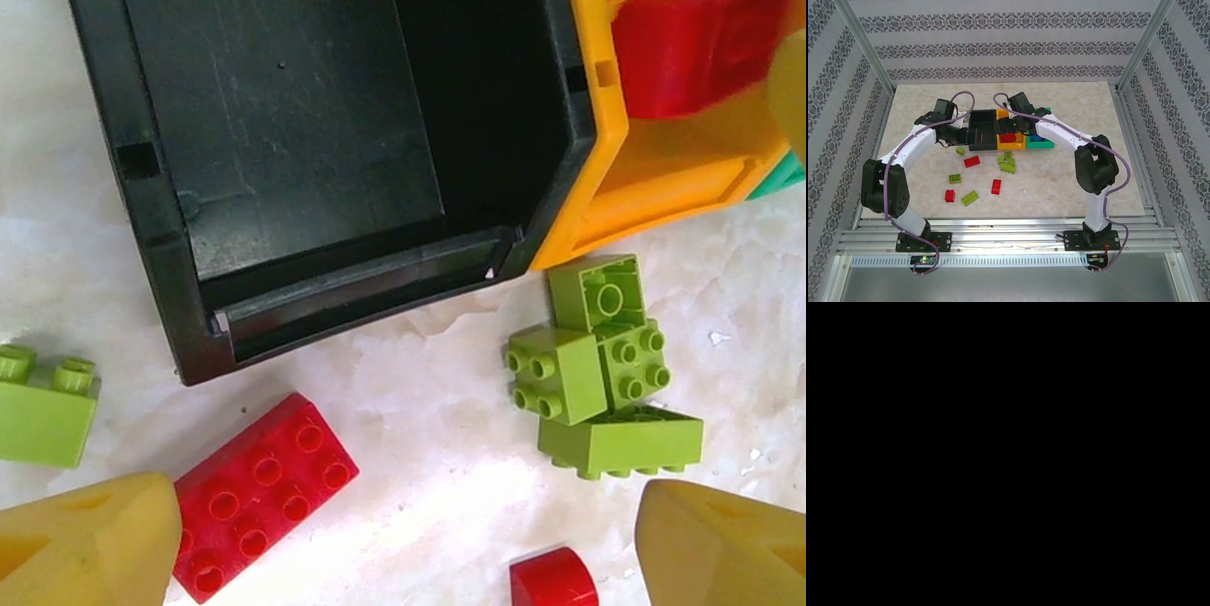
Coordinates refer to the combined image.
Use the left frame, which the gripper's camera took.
Is the lime lego at 18,407 at a distance of less than 7 cm from the tips of the gripper fingers? Yes or no?
Answer: No.
wrist view, fingers at the empty black container at 160,213, up or down?
Answer: Up.
Would a 10 cm advance of the TCP along its approach vector fall short of the empty black container at 160,213? Yes or no?
Answer: No.
sideways offset the empty black container at 160,213 vs gripper
Use centimeters.
Answer: Left: 5.0 cm.
Which way to the red lego at 256,497 from the tool tip, left or right?
Answer: Left.
How far ahead of the fingertips is the red lego at 256,497, measured along the gripper's pointing direction, in centimeters?
Answer: 7.0 cm.
